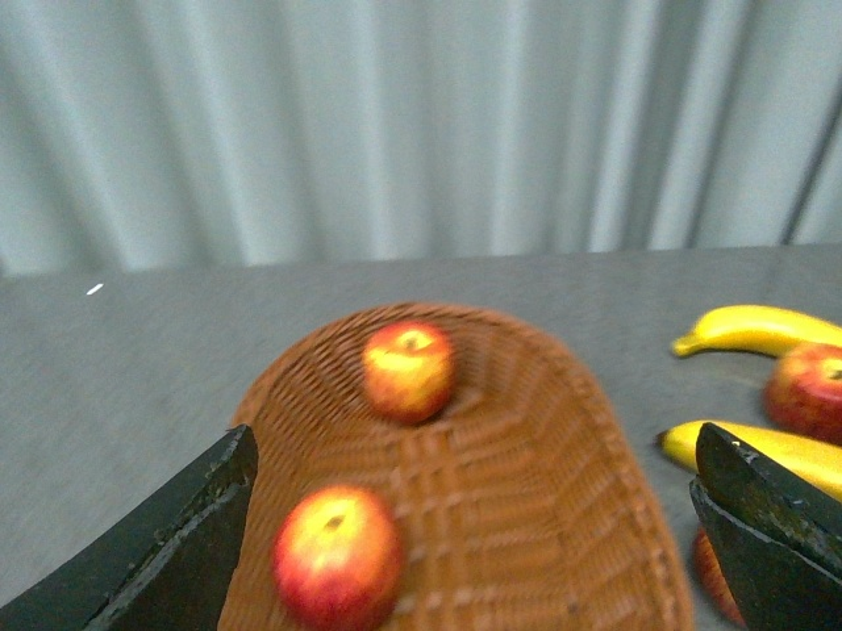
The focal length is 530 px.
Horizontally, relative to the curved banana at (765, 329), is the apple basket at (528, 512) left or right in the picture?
left
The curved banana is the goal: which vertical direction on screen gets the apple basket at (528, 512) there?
up
